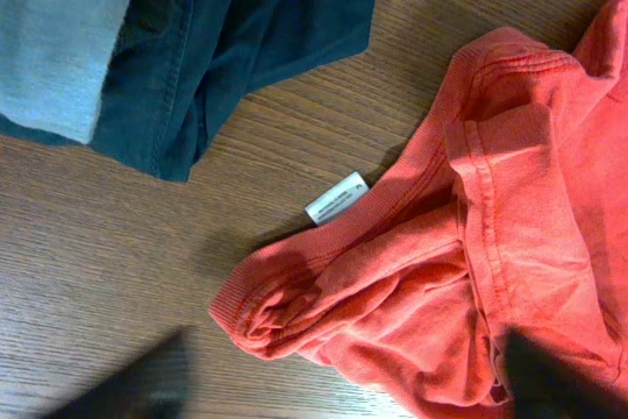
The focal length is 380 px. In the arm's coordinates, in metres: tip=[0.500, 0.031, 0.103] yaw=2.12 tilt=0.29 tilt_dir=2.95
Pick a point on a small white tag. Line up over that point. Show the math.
Small white tag: pixel (339, 198)
Spot straight below the gripper: (308, 226)
Error right in the picture ≈ 0.017 m
Error up in the picture ≈ 0.014 m
Picture right, in the arm's axes = (cos(yaw), sin(yaw)) = (cos(2.12), sin(2.12)) = (-0.522, 0.853)
Picture up, in the arm's axes = (-sin(yaw), cos(yaw)) = (-0.853, -0.522)
Move = error right * picture right + error up * picture up = 0.017 * (-0.522, 0.853) + 0.014 * (-0.853, -0.522) = (-0.021, 0.007) m
Target = tip + move = (0.500, 0.031) + (-0.021, 0.007) = (0.479, 0.038) m
Distance to move = sqrt((-0.021)^2 + 0.007^2) = 0.022 m
Lined up before moving (within 0.02 m)? 0.022 >= 0.02, so no
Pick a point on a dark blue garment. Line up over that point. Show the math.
Dark blue garment: pixel (204, 50)
Spot straight below the gripper: (308, 226)
Error right in the picture ≈ -0.040 m
Error up in the picture ≈ 0.078 m
Picture right, in the arm's axes = (cos(yaw), sin(yaw)) = (cos(2.12), sin(2.12)) = (-0.522, 0.853)
Picture up, in the arm's axes = (-sin(yaw), cos(yaw)) = (-0.853, -0.522)
Move = error right * picture right + error up * picture up = -0.040 * (-0.522, 0.853) + 0.078 * (-0.853, -0.522) = (-0.046, -0.075) m
Target = tip + move = (0.500, 0.031) + (-0.046, -0.075) = (0.454, -0.044) m
Distance to move = sqrt((-0.046)^2 + (-0.075)^2) = 0.088 m
Lined up before moving (within 0.02 m)? 0.088 >= 0.02, so no
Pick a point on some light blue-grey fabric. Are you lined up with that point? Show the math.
Light blue-grey fabric: pixel (43, 38)
Spot straight below the gripper: (308, 226)
Error right in the picture ≈ -0.074 m
Error up in the picture ≈ 0.075 m
Picture right, in the arm's axes = (cos(yaw), sin(yaw)) = (cos(2.12), sin(2.12)) = (-0.522, 0.853)
Picture up, in the arm's axes = (-sin(yaw), cos(yaw)) = (-0.853, -0.522)
Move = error right * picture right + error up * picture up = -0.074 * (-0.522, 0.853) + 0.075 * (-0.853, -0.522) = (-0.025, -0.102) m
Target = tip + move = (0.500, 0.031) + (-0.025, -0.102) = (0.475, -0.071) m
Distance to move = sqrt((-0.025)^2 + (-0.102)^2) = 0.105 m
Lined up (within 0.02 m)? 0.105 >= 0.02, so no
